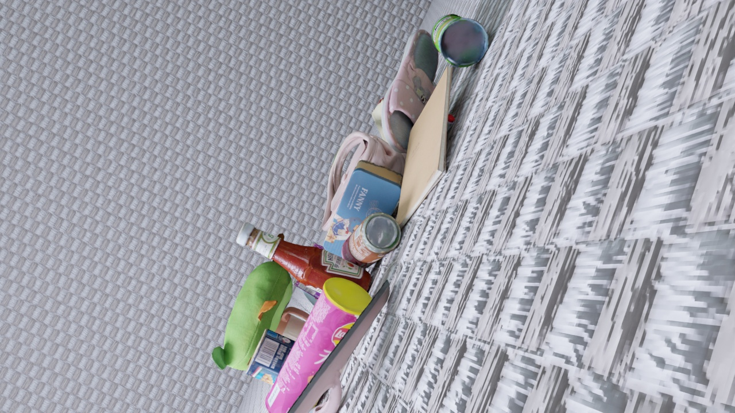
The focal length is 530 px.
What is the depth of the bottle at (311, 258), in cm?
78.3
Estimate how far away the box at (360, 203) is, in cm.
87.1
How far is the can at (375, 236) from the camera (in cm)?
77.9
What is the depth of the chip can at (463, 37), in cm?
86.1
